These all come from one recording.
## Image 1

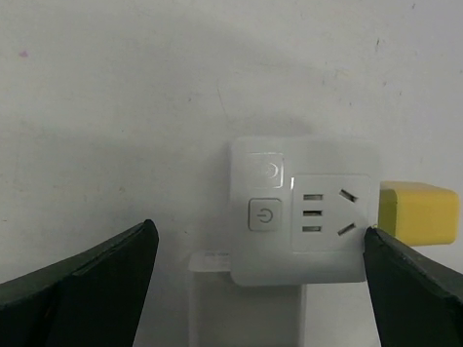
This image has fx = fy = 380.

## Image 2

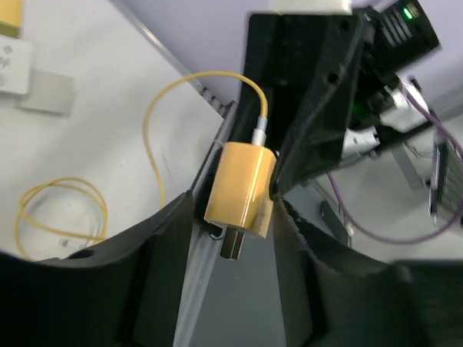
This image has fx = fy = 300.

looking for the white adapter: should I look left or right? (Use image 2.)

Left

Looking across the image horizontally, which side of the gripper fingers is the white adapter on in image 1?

Right

